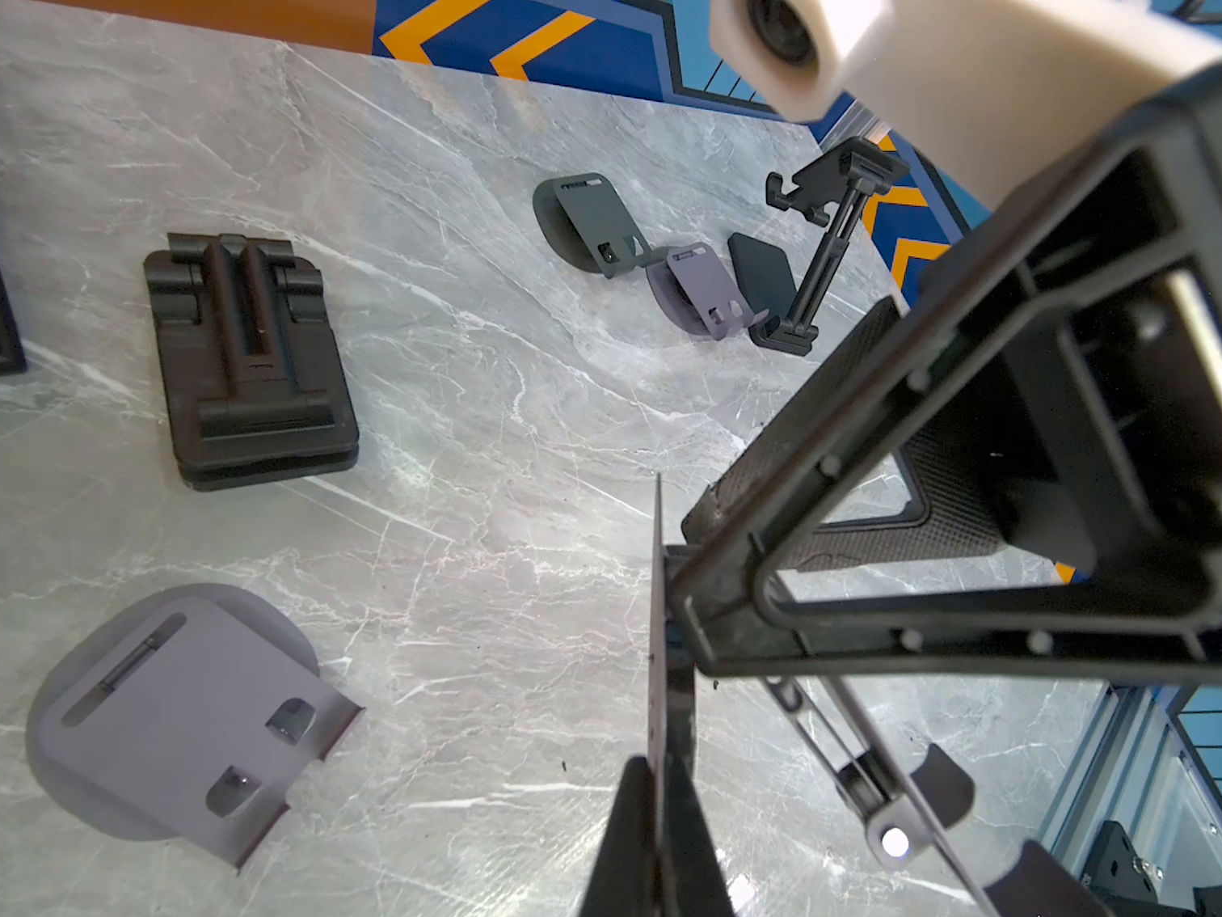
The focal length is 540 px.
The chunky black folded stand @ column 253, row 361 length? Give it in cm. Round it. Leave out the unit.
11
